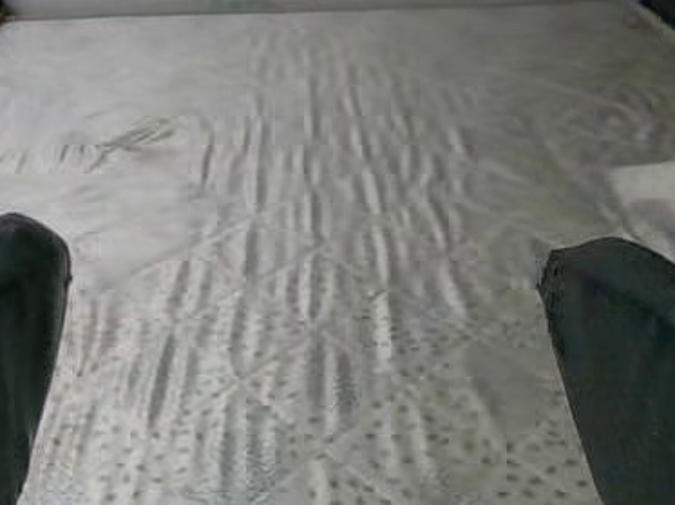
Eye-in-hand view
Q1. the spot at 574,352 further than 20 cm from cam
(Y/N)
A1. N

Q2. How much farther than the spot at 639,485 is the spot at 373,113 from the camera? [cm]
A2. 97.2 cm

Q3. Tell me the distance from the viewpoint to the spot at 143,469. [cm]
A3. 56.1 cm

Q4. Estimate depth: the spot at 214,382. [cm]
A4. 63.7 cm

